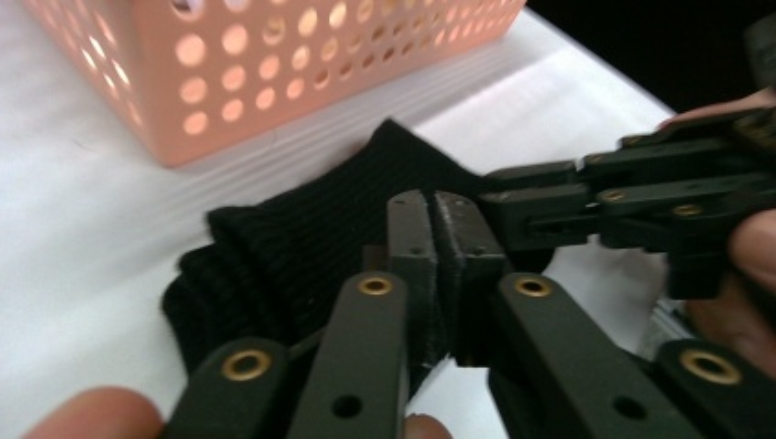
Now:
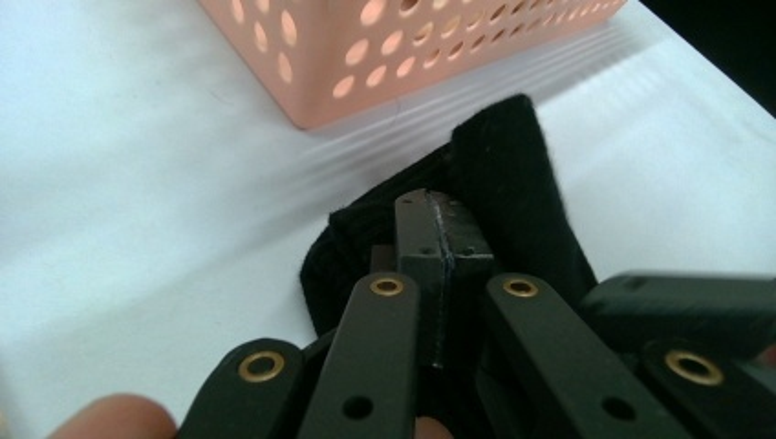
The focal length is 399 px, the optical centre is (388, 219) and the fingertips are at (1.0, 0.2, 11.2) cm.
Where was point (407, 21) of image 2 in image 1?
[240, 57]
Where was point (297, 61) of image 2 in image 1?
[138, 104]
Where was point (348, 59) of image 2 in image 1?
[186, 97]
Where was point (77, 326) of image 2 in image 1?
out of view
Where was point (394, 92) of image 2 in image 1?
[267, 123]
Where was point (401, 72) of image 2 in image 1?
[263, 104]
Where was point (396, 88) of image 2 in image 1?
[266, 120]
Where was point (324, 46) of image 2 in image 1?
[151, 88]
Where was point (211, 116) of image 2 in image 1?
[72, 163]
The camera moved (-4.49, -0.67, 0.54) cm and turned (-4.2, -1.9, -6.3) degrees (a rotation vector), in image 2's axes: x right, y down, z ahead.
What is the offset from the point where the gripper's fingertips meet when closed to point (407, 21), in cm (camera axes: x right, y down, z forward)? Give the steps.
Same point in image 1: (240, 57)
Lens distortion: small
With the camera's turn undone = (240, 57) rotated by (4.2, 1.9, 6.3) degrees = (271, 9)
Shift in x = 271 - 407 = -136 px
Pixels from centre = 271 - 388 = -117 px
Depth = (focal length · move right - pixels from centre · move ahead) / shift = (399 · (-4.49) - (-117) · 0.54) / (-136) = (-1791.51 - (-63.18)) / (-136) = -1728.33 / (-136) = 12.7 cm
Right of the camera = (x - centre x) · depth / focal length = (407 - 388) · 12.7 / 399 = 0.6 cm
Down from the camera = (y - centre y) · depth / focal length = (21 - 219) · 12.7 / 399 = -6.3 cm
From the fingertips = (right, down, depth) - fingertips = (0.6, -6.3, 12.7) - (1.0, 0.2, 11.2) = (-0.4, -6.5, 1.5) cm
Would closing now pinch that exact spot? no
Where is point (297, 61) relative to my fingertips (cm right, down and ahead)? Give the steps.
Same point in image 1: (138, 104)
Lens distortion: small
With the camera's turn undone = (138, 104) rotated by (4.2, 1.9, 6.3) degrees = (165, 48)
Shift in x = 165 - 297 = -132 px
Pixels from centre = 165 - 388 = -223 px
Depth = (focal length · move right - pixels from centre · move ahead) / shift = (399 · (-4.49) - (-223) · 0.54) / (-132) = (-1791.51 - (-120.42)) / (-132) = -1671.09 / (-132) = 12.7 cm
Right of the camera = (x - centre x) · depth / focal length = (297 - 388) · 12.7 / 399 = -2.9 cm
Down from the camera = (y - centre y) · depth / focal length = (61 - 219) · 12.7 / 399 = -5.0 cm
From the fingertips = (right, down, depth) - fingertips = (-2.9, -5.0, 12.7) - (1.0, 0.2, 11.2) = (-3.9, -5.2, 1.5) cm
Would closing now pinch that exact spot? no
